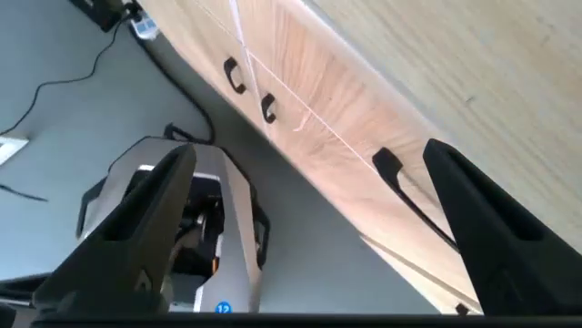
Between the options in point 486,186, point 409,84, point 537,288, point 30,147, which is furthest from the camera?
point 30,147

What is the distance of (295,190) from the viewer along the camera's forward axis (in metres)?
1.128

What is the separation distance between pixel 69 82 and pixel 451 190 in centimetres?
130.8

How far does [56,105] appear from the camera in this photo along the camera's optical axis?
3.427 feet

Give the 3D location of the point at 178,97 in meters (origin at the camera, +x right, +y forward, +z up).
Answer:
(-0.410, 1.094, 0.246)

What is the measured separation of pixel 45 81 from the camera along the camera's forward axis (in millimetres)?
1045

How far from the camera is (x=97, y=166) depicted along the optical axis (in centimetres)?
104.8

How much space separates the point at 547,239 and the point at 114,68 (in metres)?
1.277

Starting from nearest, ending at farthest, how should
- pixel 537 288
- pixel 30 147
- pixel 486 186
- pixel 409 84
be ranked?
pixel 537 288
pixel 486 186
pixel 409 84
pixel 30 147

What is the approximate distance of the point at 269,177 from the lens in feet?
3.674

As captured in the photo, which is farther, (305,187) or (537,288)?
(305,187)

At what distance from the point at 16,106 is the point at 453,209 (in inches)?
54.57

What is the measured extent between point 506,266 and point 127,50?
127.7cm

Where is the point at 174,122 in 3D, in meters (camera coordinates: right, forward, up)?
(-0.425, 1.089, 0.151)

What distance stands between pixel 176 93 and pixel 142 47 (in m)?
0.211

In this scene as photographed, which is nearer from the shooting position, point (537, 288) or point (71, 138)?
point (537, 288)

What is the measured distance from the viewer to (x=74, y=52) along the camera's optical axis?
1061 millimetres

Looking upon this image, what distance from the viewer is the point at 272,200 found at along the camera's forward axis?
1115 mm

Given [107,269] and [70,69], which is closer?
[107,269]

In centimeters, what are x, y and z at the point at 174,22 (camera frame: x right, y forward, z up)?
(-18.4, 46.9, 22.4)

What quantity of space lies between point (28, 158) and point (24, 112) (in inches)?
6.46

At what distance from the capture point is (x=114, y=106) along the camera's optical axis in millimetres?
1068

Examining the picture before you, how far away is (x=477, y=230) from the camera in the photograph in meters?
0.085
